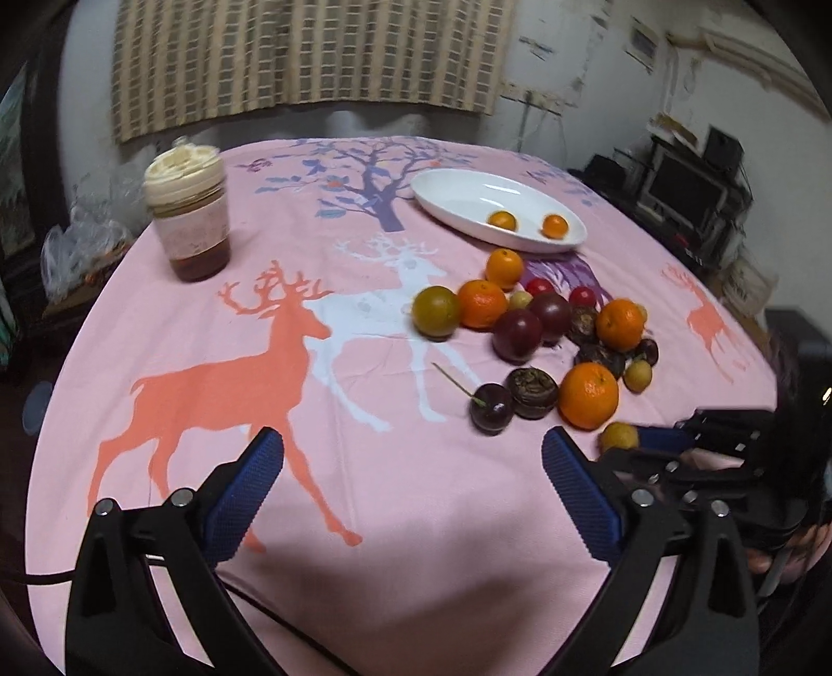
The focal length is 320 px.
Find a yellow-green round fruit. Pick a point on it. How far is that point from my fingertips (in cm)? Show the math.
Where the fingertips would meet: at (411, 426), depth ≈ 13.1 cm
Yellow-green round fruit: at (434, 313), depth ≈ 22.3 cm
Forward = object depth - fingertip depth = 22.3 - 13.1 = 9.2 cm
Right of the fingertips ≈ 1.6 cm
Down from the fingertips ≈ -5.5 cm
Straight-line distance = √(forward² + right² + down²) = √(9.2² + 1.6² + (-5.5)²) = 10.8 cm
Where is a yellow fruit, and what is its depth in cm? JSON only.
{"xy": [619, 435], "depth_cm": 16.6}
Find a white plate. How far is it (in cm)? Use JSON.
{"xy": [460, 198], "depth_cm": 44.4}
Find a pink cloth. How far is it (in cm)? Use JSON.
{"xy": [472, 573], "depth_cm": 12.7}
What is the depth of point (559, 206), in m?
0.45
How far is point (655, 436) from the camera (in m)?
0.16
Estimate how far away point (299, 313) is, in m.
0.24
